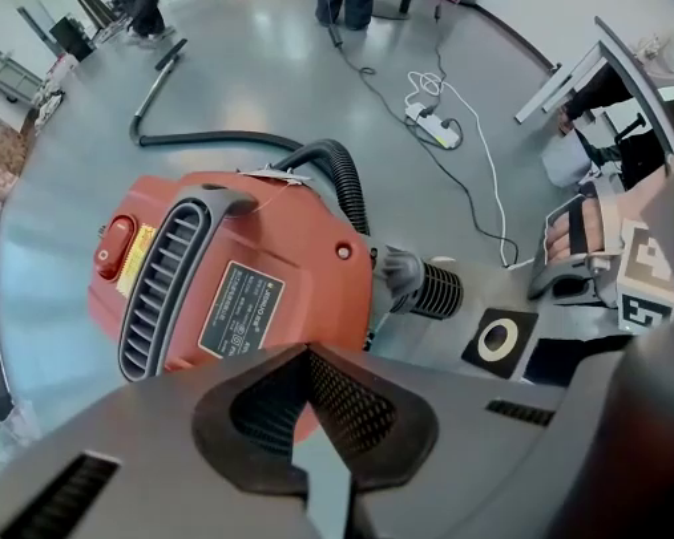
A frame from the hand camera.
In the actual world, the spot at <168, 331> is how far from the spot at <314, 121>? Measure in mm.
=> 725 millimeters.
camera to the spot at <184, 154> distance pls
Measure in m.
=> 0.47 meters.
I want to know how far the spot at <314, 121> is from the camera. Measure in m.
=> 0.57 meters.
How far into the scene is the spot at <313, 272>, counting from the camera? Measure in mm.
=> 116 millimeters.
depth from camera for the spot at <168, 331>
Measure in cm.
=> 7 centimeters.
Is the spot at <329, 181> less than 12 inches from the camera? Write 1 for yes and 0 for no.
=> 0
